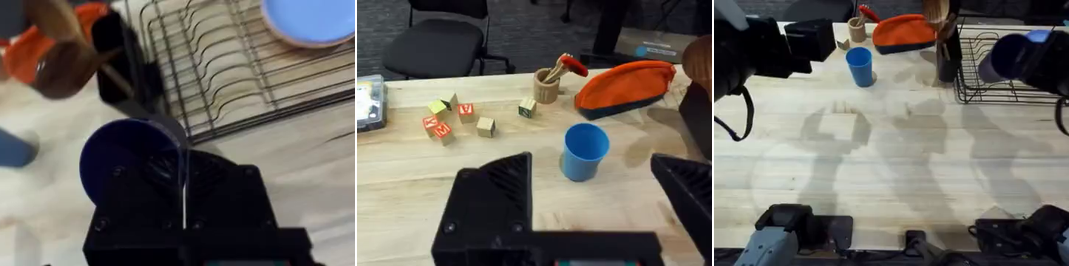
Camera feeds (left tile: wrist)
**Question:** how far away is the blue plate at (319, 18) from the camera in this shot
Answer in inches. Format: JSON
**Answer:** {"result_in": 17.7}

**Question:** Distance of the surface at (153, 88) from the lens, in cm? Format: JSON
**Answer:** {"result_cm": 46.1}

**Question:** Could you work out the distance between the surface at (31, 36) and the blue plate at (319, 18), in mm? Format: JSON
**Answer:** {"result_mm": 501}

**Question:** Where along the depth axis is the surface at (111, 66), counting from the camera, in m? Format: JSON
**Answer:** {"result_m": 0.406}

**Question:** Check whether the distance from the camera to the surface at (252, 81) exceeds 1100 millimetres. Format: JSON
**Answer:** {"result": false}

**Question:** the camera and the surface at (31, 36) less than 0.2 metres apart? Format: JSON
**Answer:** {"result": false}

